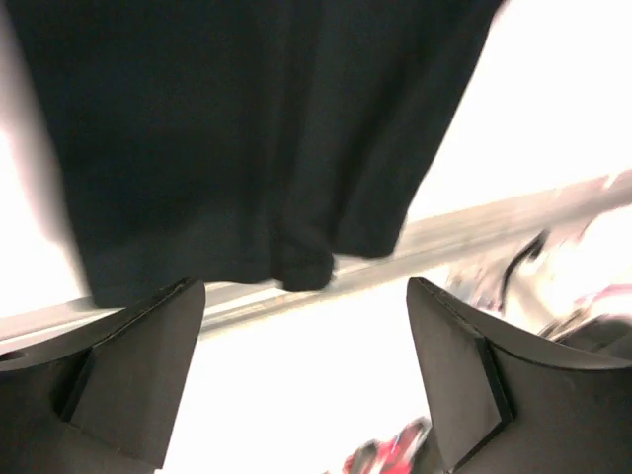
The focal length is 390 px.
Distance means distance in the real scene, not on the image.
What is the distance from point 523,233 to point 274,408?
12.38 inches

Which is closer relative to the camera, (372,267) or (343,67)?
(343,67)

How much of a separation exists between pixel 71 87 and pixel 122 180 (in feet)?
0.151

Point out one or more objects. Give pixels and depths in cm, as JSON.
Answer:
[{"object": "t-shirt", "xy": [246, 127], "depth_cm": 19.4}, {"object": "rail", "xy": [494, 217], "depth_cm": 34.1}]

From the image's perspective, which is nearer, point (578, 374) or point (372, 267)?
point (578, 374)

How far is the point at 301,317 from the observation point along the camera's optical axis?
328 mm

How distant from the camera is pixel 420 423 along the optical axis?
611 millimetres

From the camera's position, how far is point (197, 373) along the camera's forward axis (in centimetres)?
31.8

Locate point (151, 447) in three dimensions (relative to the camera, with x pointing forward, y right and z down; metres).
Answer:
(0.105, -0.045, 0.057)

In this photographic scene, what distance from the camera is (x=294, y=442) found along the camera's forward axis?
49.5 centimetres

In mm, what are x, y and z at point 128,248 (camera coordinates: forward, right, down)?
(213, -105, 3)

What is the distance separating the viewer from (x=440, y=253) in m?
0.347

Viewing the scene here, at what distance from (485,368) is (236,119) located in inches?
6.24

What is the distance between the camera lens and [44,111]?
0.158 meters

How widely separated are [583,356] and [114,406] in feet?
0.319

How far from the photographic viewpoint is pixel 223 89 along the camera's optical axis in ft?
0.584

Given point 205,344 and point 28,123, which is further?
point 205,344

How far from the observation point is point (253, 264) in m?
0.253
